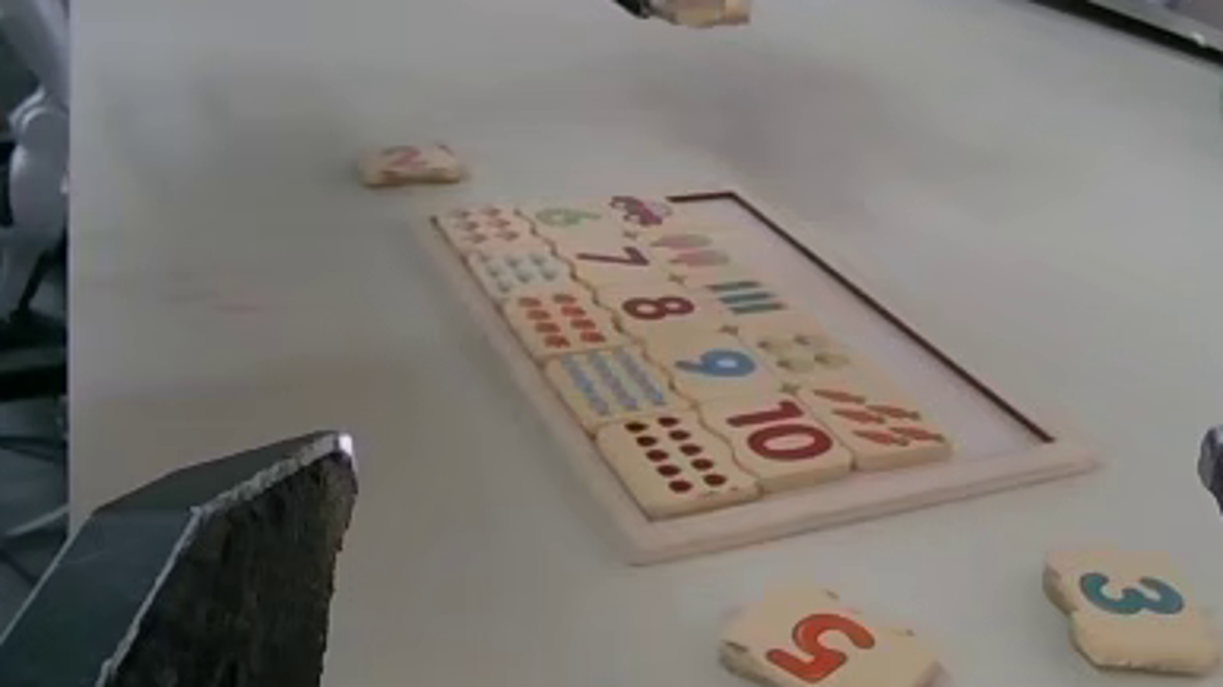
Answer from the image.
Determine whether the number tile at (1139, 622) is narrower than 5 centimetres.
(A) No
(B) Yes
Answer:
B
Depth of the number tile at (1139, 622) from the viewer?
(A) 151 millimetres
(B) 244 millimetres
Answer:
B
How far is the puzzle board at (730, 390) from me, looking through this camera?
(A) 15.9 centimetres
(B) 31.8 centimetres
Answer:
B
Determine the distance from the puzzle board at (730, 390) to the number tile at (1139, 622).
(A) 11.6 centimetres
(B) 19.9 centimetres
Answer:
A
